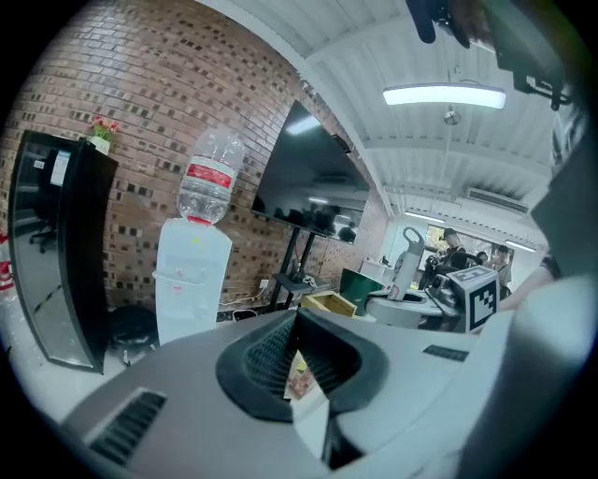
**From where this photo was taken, how far away is point column 199, row 296?
A: 264 centimetres
B: 58 centimetres
C: 124 centimetres**
B

**Which is the far one, point column 183, row 253 or point column 254, row 257?
A: point column 254, row 257
B: point column 183, row 253**
A

**which of point column 384, row 211 and point column 335, row 289 does the camera see from farther away
A: point column 335, row 289
B: point column 384, row 211**
B

**From the camera, how far is point column 396, row 190?
A: 74 centimetres
B: 159 centimetres
C: 341 centimetres**
C

**Is point column 249, row 227 nearer than 70 centimetres to the camera or not?
A: No
B: Yes**
A

**Kindly provide the distance between point column 199, row 296 and point column 396, row 190.
A: 453 centimetres
B: 927 centimetres**
A

